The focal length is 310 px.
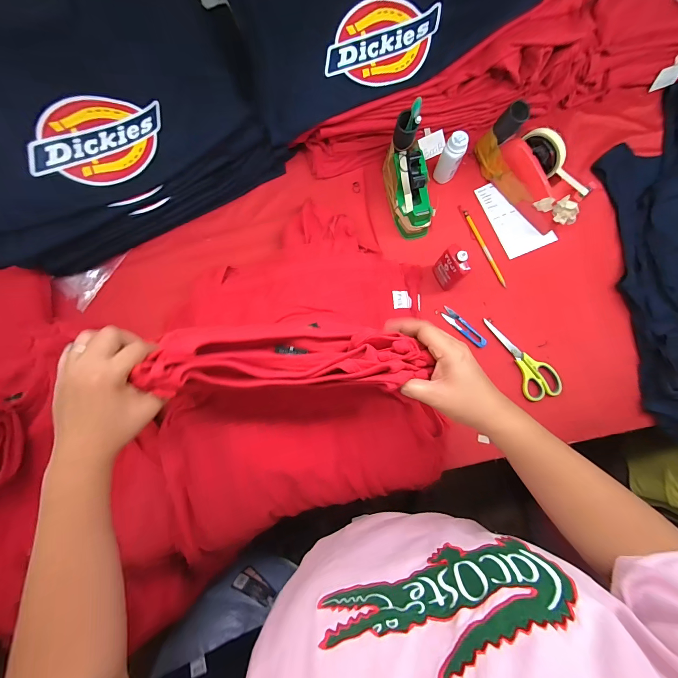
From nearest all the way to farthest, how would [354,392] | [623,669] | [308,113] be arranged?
[623,669]
[354,392]
[308,113]

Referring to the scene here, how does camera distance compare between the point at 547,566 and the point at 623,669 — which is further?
the point at 547,566

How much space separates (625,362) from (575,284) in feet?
0.573

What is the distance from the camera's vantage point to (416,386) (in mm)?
345

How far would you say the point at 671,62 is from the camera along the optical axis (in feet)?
2.047

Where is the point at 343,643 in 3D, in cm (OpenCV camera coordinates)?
(0.4, 22.8, 23.0)

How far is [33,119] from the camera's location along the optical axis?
0.505 metres

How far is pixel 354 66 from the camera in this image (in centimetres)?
54.2

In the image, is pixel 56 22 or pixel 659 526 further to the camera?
pixel 56 22

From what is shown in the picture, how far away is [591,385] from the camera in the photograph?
1.902 ft

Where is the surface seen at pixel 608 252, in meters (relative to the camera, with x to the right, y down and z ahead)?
(0.544, -0.175, 0.621)

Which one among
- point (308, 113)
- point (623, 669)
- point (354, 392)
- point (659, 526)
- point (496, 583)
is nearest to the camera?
point (623, 669)

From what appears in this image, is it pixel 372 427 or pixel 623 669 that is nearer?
pixel 623 669

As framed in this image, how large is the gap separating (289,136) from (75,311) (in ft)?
1.791

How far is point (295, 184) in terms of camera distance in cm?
65.3

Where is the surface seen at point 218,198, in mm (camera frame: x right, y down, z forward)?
(-252, -293, 642)

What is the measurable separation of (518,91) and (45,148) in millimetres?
840

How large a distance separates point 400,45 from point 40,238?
2.369ft

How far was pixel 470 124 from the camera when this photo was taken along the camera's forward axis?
63.9cm

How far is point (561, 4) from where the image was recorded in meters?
0.495

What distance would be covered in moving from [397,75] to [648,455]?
3.427 ft

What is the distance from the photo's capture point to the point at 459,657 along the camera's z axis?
0.207 m

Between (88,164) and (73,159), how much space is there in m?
0.020
